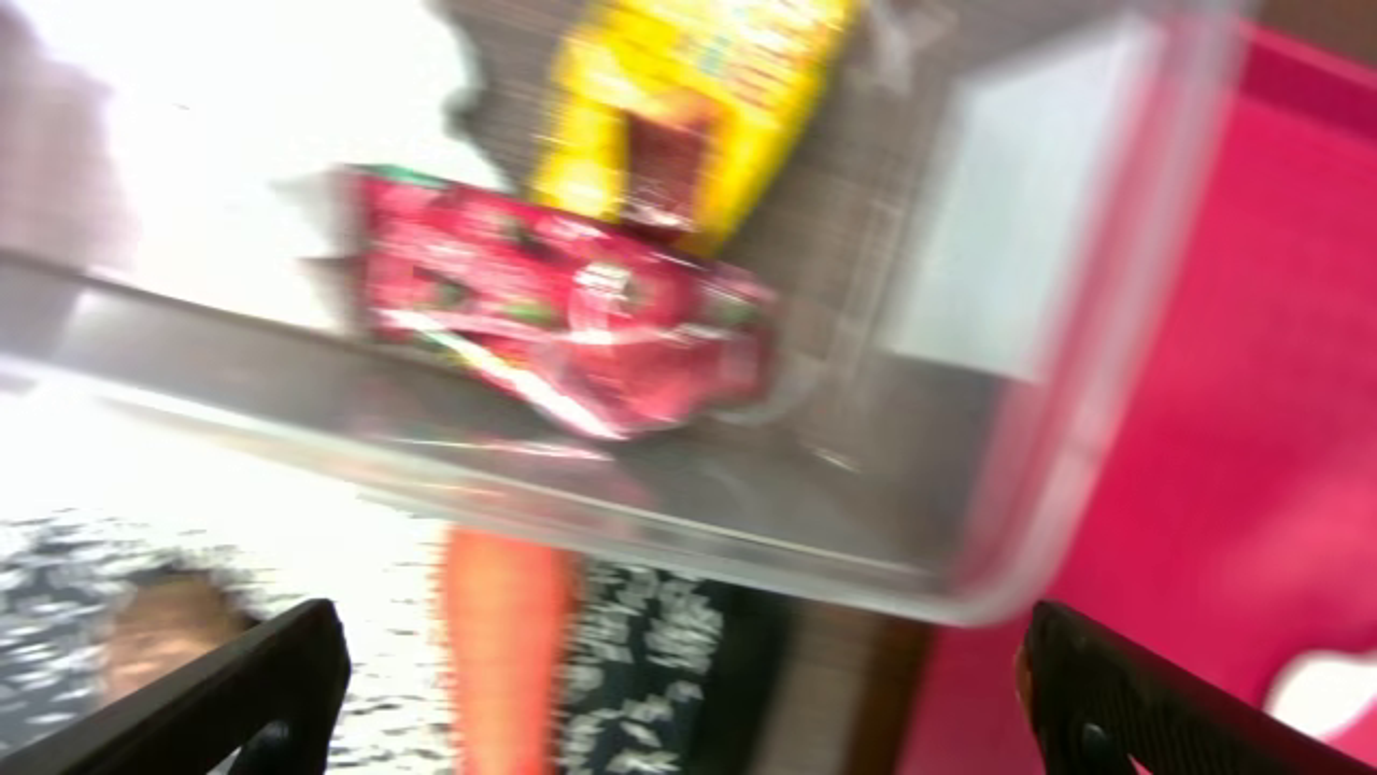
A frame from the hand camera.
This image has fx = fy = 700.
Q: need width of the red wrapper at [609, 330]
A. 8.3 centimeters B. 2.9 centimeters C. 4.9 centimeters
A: C.
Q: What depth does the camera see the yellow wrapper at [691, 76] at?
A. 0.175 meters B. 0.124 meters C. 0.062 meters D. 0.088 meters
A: A.
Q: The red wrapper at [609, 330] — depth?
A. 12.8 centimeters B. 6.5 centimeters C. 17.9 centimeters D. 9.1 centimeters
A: C.
